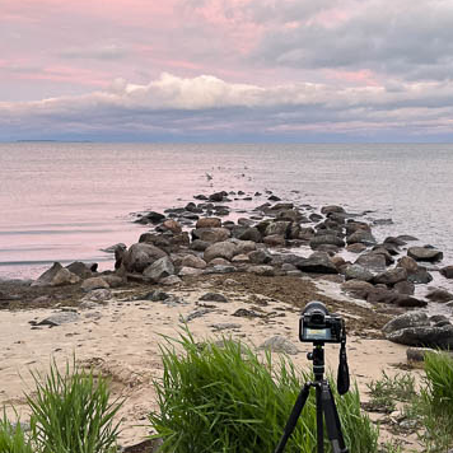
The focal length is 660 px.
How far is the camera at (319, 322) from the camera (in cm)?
310.0
